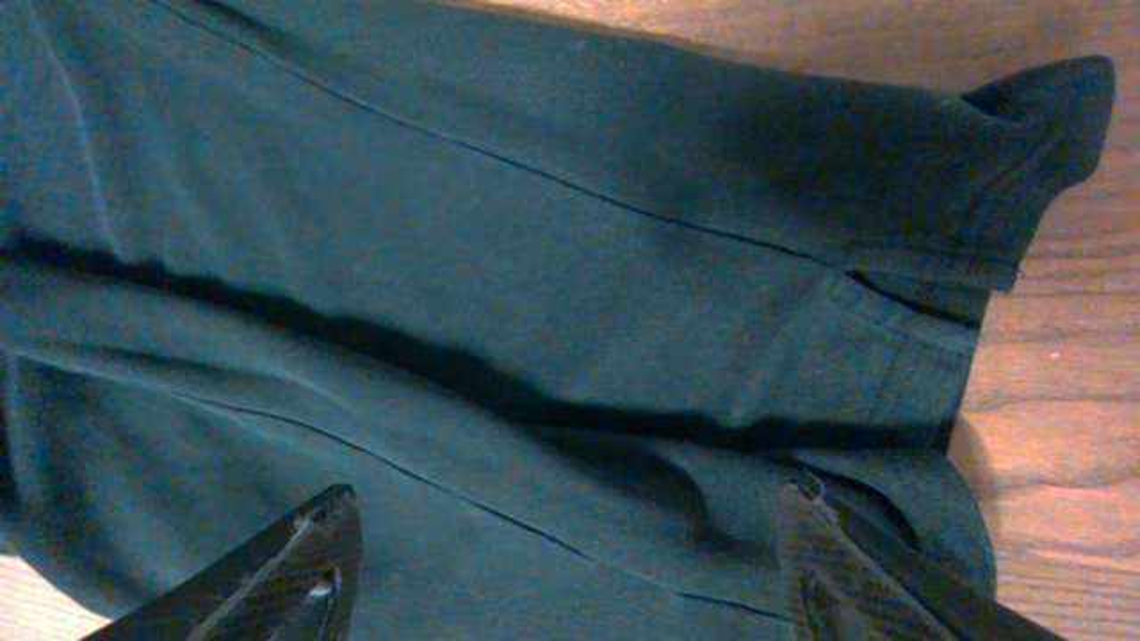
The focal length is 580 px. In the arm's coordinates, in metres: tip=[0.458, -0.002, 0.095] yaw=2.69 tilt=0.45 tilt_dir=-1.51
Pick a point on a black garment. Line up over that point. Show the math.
Black garment: at (492, 266)
Where the gripper would land: (636, 408)
Error right in the picture ≈ -0.053 m
Error up in the picture ≈ 0.049 m
Picture right, in the arm's axes = (cos(yaw), sin(yaw)) = (cos(2.69), sin(2.69)) = (-0.900, 0.436)
Picture up, in the arm's axes = (-sin(yaw), cos(yaw)) = (-0.436, -0.900)
Move = error right · picture right + error up · picture up = -0.053 · (-0.900, 0.436) + 0.049 · (-0.436, -0.900) = (0.026, -0.067) m
New position = tip + move = (0.458, -0.002) + (0.026, -0.067) = (0.484, -0.069) m
Distance to move = √(0.026² + (-0.067)²) = 0.072 m
Already lined up (within 0.02 m)? 0.072 ≥ 0.02, so no
